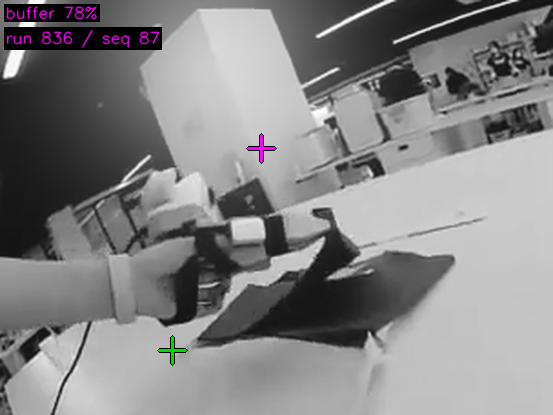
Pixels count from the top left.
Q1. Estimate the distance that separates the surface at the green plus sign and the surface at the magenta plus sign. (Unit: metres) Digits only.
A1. 2.598

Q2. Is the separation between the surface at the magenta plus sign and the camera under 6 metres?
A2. yes

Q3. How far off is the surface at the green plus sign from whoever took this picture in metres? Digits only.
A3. 0.561

